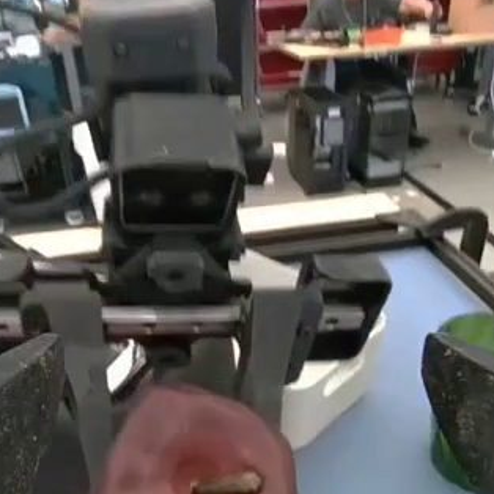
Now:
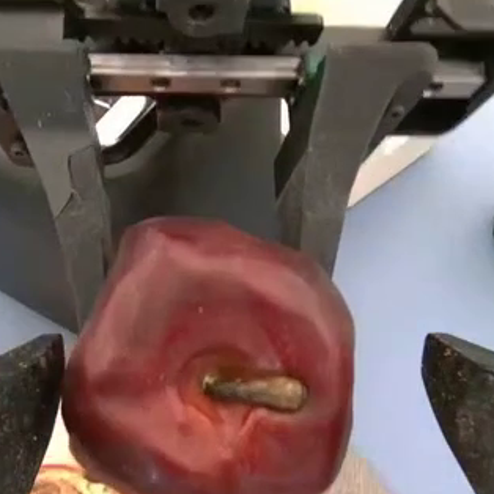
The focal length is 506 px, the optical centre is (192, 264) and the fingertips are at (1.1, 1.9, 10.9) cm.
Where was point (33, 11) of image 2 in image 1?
[69, 281]
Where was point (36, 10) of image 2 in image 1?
[71, 280]
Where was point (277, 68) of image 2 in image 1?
[226, 313]
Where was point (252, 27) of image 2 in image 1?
[207, 286]
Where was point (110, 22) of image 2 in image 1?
[118, 287]
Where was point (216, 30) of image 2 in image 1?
[184, 287]
